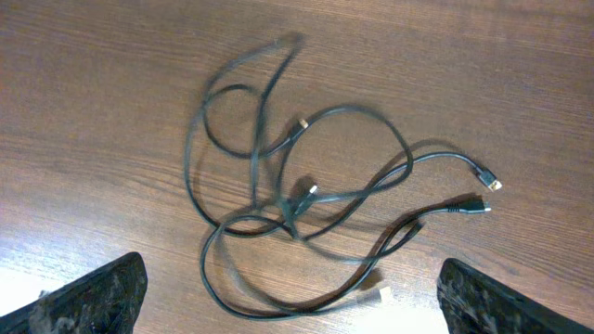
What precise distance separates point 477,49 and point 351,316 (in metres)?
0.363

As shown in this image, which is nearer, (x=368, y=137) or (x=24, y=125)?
(x=368, y=137)

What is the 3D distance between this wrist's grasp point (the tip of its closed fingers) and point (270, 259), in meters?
0.282

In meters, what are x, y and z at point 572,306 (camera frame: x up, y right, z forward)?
(-0.159, 0.313, 0.338)

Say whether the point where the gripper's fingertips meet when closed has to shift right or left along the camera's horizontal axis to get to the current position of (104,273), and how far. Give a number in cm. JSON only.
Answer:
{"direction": "left", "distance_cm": 4.9}

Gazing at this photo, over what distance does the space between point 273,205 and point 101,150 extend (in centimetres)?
23.8

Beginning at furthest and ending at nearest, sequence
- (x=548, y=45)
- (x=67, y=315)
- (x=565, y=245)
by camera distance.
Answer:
(x=548, y=45) > (x=565, y=245) > (x=67, y=315)

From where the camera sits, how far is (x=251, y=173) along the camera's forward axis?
1.235 ft

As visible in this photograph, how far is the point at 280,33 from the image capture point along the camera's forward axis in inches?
15.50

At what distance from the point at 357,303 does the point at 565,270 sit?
0.240 m

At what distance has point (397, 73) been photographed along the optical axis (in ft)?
1.242

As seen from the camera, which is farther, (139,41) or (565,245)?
(139,41)

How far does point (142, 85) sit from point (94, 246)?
21.6 centimetres

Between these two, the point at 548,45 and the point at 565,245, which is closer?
the point at 565,245

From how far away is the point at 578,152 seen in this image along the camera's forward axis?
0.355m

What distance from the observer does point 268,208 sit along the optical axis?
371 mm

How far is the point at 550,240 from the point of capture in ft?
1.137

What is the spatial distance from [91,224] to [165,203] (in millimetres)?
101

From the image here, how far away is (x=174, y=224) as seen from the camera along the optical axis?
0.376m

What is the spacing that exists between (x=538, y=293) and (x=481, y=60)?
0.931 feet

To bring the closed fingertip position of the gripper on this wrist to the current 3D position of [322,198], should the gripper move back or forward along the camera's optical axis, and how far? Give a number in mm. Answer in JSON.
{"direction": "forward", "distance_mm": 273}

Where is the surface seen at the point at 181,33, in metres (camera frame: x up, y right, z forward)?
(0.177, -0.152, 0.403)

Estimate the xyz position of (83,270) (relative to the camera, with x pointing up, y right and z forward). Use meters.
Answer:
(-0.132, -0.266, 0.377)

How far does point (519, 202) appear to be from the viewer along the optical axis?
35.3cm

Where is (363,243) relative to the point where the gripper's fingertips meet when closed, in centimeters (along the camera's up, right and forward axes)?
(-5.8, 8.2, 26.5)

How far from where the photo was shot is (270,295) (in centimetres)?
36.0

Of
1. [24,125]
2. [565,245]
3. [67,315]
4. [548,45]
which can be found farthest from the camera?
[24,125]
